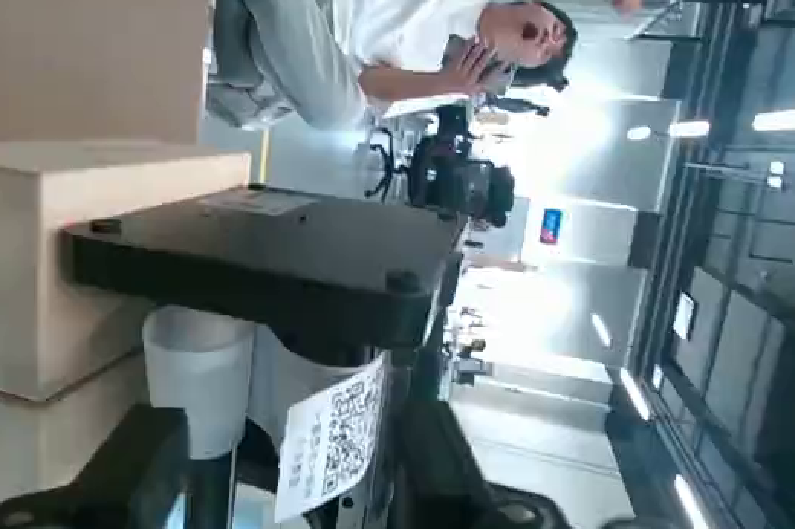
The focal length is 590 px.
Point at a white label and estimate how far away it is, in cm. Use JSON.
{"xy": [260, 202], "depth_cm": 34.6}
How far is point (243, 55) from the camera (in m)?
1.266
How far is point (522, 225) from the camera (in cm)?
634.6
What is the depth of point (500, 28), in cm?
143.3
